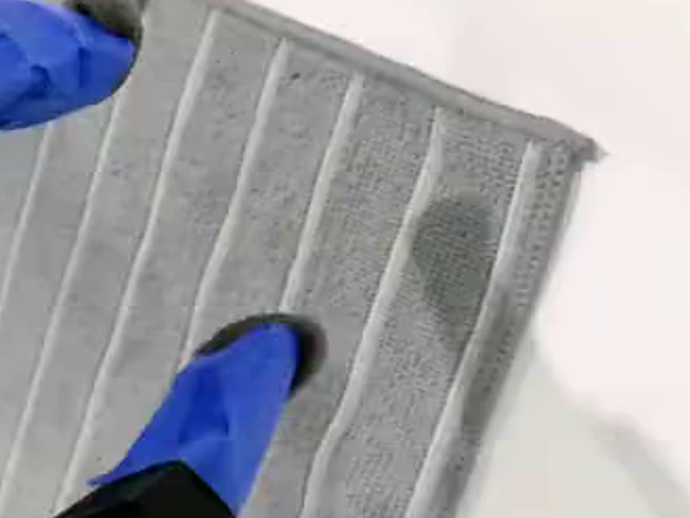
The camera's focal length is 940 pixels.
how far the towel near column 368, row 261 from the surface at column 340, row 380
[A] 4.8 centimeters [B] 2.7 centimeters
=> B
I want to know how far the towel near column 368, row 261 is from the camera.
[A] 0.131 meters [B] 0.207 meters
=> B
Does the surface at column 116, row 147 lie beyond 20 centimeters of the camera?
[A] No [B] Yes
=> B
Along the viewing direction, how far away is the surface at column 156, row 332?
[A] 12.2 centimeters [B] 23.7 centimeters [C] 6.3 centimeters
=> B
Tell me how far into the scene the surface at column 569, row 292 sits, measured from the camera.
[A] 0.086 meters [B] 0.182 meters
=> B
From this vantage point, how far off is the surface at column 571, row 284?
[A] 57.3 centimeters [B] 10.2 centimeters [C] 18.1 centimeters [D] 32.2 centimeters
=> C
